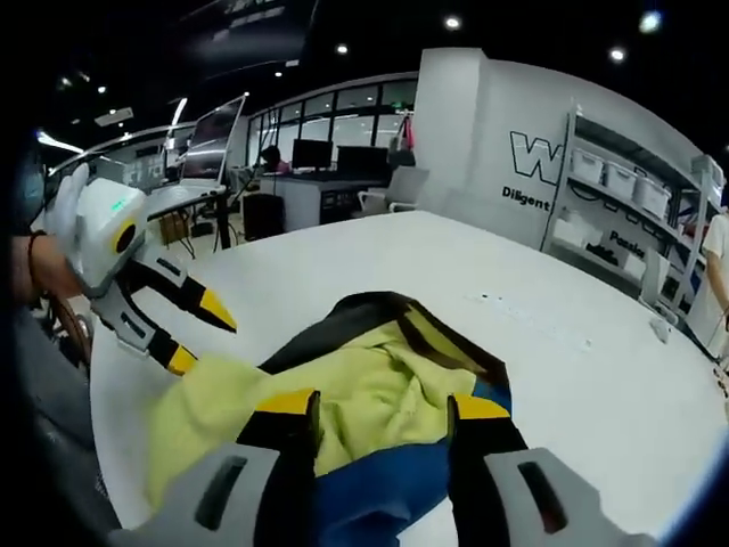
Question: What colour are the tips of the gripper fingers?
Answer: Yellow

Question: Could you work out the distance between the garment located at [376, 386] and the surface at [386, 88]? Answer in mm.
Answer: 4182 millimeters

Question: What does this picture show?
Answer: Grippers are working around a crumpled pile of yellow-green, blue and dark fabric on a white table in an office-like room with shelves and monitors.

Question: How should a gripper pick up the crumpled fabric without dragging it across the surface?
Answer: Pinch a fold and lift gently

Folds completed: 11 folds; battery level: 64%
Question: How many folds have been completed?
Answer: 11 folds have been completed.

